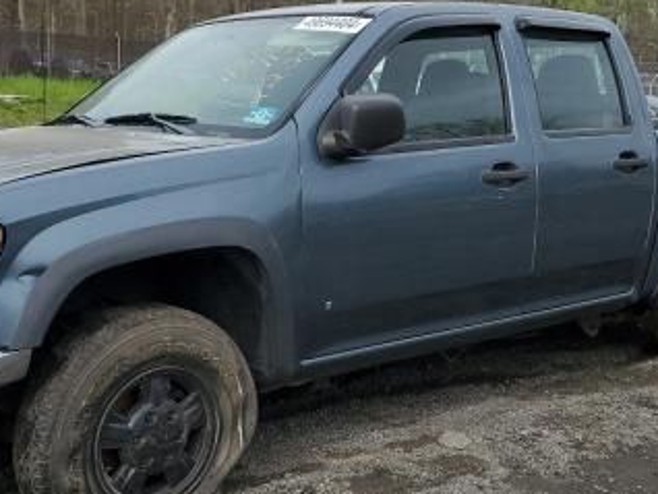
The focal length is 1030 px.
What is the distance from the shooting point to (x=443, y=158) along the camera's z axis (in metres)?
4.05

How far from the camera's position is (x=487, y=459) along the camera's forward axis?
13.4 ft

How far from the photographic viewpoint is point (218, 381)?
134 inches

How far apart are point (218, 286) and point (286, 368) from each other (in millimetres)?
382

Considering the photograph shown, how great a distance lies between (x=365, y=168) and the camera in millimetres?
3763

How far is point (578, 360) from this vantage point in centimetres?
559

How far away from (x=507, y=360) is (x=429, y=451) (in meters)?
1.49

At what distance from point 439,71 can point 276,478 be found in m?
1.75

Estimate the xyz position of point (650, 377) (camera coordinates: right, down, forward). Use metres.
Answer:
(1.63, 0.66, 5.33)

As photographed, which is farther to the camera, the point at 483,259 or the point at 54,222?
the point at 483,259

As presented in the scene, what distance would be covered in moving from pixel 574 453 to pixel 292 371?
4.23 feet

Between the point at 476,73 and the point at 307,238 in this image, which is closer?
the point at 307,238

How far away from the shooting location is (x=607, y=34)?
203 inches

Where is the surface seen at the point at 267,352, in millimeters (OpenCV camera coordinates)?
(-216, 371, 3636)

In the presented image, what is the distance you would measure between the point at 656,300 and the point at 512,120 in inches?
63.6

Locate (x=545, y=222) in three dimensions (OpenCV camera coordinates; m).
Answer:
(0.92, -0.11, 4.44)

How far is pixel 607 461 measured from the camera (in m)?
4.15

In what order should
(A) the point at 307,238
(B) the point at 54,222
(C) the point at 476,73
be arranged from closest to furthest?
(B) the point at 54,222
(A) the point at 307,238
(C) the point at 476,73

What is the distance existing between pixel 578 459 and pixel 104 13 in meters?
53.6

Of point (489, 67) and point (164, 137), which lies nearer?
point (164, 137)

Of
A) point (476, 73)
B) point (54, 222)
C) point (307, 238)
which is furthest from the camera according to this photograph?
point (476, 73)

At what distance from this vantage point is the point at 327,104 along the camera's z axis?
12.2ft

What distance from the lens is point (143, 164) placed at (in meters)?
3.29
